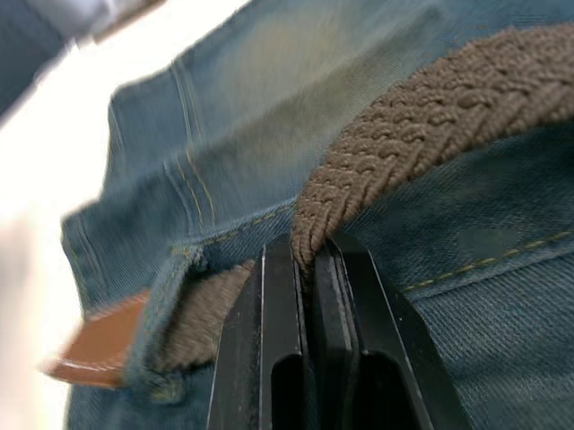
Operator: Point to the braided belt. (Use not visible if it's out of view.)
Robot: column 404, row 134
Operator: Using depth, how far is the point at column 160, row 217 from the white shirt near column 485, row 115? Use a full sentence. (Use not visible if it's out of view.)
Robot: not visible
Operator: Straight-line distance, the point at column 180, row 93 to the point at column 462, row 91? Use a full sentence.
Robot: The point at column 462, row 91 lies at a distance from the point at column 180, row 93 of about 8.8 inches.
